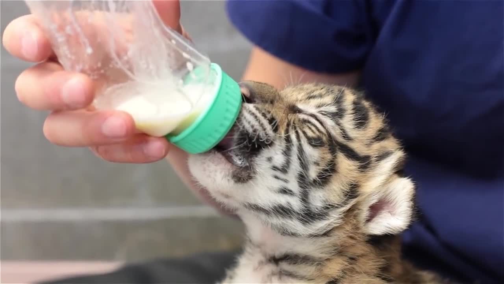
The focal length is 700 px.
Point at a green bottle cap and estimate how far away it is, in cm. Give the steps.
Position in the image: (210, 114)
Endpoints: (190, 153), (228, 75)
Size in pixels = √((228 - 190)² + (153 - 75)²) = 87 px
True size ≈ 4.2 cm
Distance from the camera = focal length · true size / size in pixels = 700 · 4.2 / 87 = 33.8 cm
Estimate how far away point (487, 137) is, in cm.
48.2
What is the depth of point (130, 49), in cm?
36.6
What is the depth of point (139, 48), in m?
0.36
